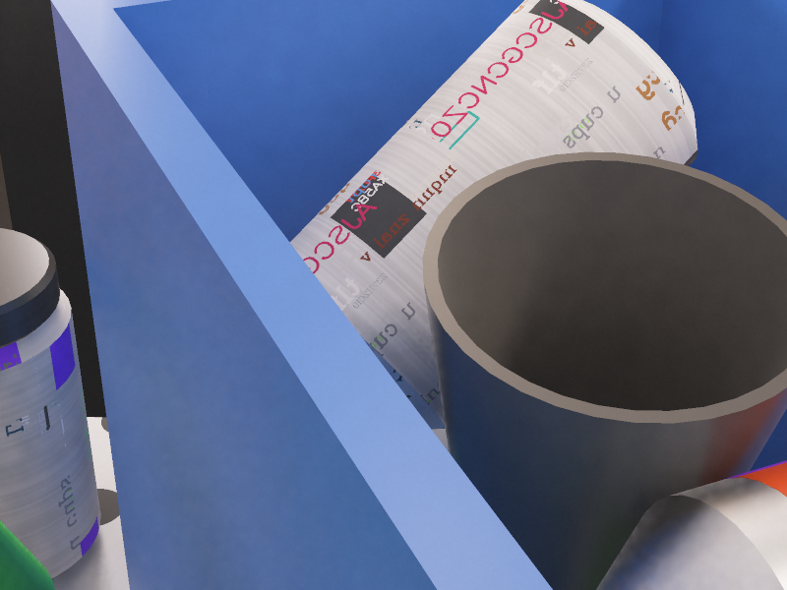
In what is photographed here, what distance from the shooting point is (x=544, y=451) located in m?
0.267

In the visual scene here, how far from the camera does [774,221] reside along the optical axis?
0.295 m

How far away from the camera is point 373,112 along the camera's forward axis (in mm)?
423

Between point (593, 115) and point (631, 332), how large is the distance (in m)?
0.054

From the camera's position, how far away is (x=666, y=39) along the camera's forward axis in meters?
0.448

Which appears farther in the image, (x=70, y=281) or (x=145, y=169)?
(x=70, y=281)

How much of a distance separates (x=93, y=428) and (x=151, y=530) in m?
0.182

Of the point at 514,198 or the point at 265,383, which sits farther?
the point at 514,198

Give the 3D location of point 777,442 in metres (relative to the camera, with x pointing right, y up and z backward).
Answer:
(0.118, -0.045, -0.437)

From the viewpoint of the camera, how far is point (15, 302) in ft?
1.477

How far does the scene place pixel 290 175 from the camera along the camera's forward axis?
1.386 feet

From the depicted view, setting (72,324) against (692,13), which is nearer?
(692,13)

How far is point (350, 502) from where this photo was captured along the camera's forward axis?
8.39 inches

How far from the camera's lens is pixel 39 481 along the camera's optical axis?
1.572 ft

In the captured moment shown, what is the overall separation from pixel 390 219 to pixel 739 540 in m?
0.131

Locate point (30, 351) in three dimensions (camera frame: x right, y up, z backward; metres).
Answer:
(-0.117, -0.018, -0.458)

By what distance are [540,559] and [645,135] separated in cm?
11.1
